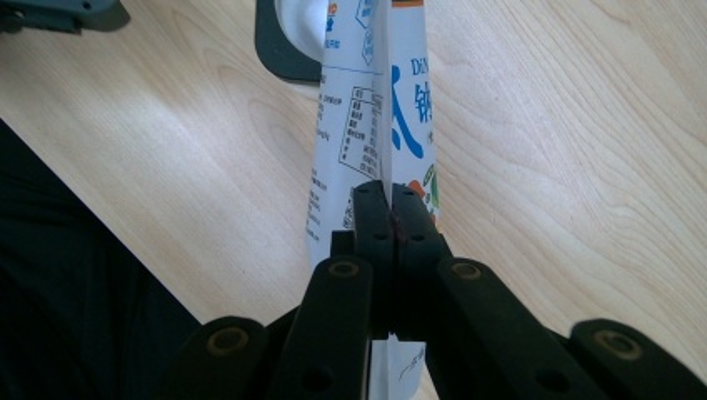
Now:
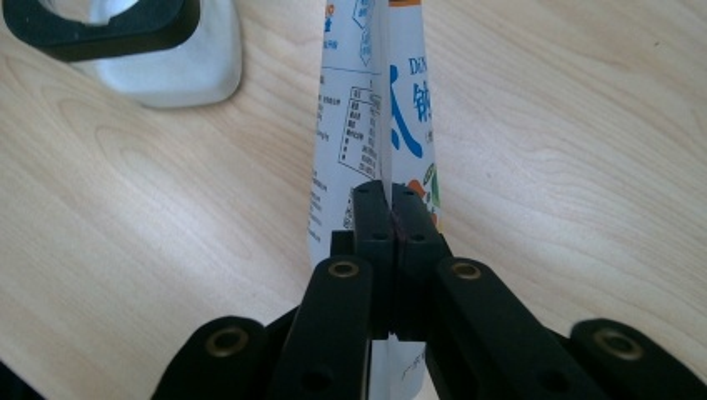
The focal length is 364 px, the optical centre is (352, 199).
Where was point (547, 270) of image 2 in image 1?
[588, 299]
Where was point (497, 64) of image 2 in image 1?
[611, 124]
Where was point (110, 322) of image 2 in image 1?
[242, 265]
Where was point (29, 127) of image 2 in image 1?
[189, 84]
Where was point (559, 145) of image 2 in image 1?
[635, 206]
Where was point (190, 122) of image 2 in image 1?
hidden
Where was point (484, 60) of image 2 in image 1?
[601, 118]
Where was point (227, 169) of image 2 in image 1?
hidden
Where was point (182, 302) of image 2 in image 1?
[302, 262]
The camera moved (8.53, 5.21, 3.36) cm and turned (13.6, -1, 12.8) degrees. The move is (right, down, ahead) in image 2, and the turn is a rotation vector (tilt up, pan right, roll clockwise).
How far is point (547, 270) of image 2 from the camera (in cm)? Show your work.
Same point in image 1: (588, 299)
Lens distortion: small
Without the rotation = (588, 299) rotated by (-13.6, 1, -12.8) degrees = (645, 338)
Disparity in x = 645 − 547 = 98 px
Pixels from centre = 645 − 352 = 293 px
Depth = (focal length × move right − pixels from centre × move ahead) ÷ disparity = (364 × 8.53 − 293 × 3.36) ÷ 98 = (3104.92 − 984.48) ÷ 98 = 2120.44 ÷ 98 = 21.6 cm
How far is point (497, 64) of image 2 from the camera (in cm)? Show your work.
Same point in image 1: (611, 124)
Lens distortion: small
Without the rotation = (611, 124) rotated by (-13.6, 1, -12.8) degrees = (597, 156)
Disparity in x = 597 − 497 = 100 px
Pixels from centre = 597 − 352 = 245 px
Depth = (focal length × move right − pixels from centre × move ahead) ÷ disparity = (364 × 8.53 − 245 × 3.36) ÷ 100 = (3104.92 − 823.2) ÷ 100 = 2281.72 ÷ 100 = 22.8 cm
